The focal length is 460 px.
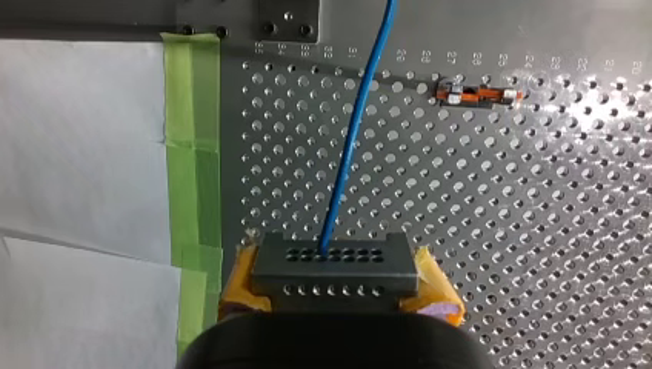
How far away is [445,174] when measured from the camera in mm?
401

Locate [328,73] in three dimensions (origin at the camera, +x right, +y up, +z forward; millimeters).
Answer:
(0, 105, 390)

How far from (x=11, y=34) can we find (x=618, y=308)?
60.3 centimetres

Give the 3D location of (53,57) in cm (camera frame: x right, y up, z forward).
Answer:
(-25.0, 12.7, 42.3)

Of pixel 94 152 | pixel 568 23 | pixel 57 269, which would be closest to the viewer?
pixel 568 23

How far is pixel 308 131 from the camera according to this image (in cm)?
40.5

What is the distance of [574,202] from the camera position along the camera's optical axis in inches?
15.30

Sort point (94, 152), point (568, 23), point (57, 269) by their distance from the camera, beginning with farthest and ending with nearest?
point (57, 269) → point (94, 152) → point (568, 23)

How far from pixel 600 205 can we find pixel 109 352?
503 millimetres

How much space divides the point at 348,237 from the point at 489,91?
0.22 metres

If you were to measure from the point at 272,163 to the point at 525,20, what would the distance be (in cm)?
23.5

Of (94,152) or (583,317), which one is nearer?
(583,317)

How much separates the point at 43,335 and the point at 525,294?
1.656 ft

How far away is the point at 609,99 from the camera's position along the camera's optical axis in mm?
365

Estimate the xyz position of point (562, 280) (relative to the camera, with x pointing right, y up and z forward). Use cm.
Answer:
(20.5, -7.3, 40.7)

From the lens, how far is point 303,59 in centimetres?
39.0

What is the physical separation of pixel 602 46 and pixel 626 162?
0.09 m

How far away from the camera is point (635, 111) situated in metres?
0.36

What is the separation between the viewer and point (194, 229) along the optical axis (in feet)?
1.45

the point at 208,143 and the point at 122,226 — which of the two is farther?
the point at 122,226

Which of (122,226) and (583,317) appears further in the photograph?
(122,226)

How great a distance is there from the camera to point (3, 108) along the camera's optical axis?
444 mm

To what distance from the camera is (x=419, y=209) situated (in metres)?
0.41
